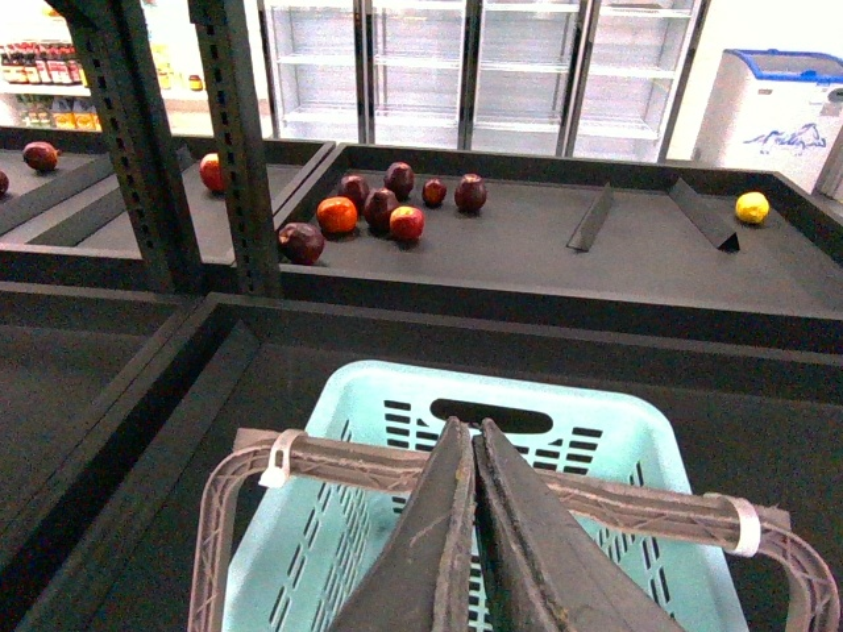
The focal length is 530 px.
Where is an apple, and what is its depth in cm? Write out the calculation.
Pixel: (405, 220)
Opposite edges: (390, 223), (423, 223)
Apparent size = 423 − 390 = 33 px
Real size ≈ 6.9 cm
Distance from the camera = focal length × real size ÷ apparent size = 530 × 6.9 ÷ 33 = 110.8 cm
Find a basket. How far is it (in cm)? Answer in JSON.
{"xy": [314, 536], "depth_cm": 38.4}
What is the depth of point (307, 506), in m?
0.370
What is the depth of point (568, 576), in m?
0.062
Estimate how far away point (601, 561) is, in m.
0.065
